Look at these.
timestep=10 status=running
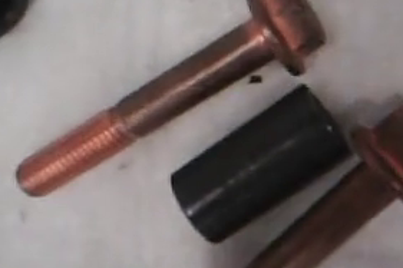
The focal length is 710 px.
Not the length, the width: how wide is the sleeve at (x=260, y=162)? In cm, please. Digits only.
1.7
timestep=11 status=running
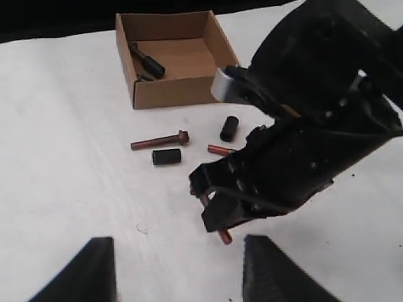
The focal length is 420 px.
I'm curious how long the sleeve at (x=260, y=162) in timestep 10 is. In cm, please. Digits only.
3.6
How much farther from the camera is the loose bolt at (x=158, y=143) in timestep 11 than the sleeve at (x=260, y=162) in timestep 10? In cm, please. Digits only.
37.2
